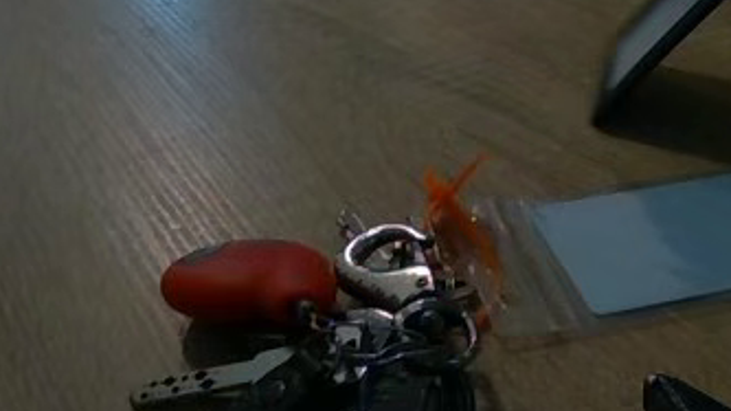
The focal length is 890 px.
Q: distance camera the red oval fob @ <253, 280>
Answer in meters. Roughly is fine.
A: Approximately 0.22 meters.
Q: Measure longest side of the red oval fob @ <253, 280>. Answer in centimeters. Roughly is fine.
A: Estimated 4 centimeters.
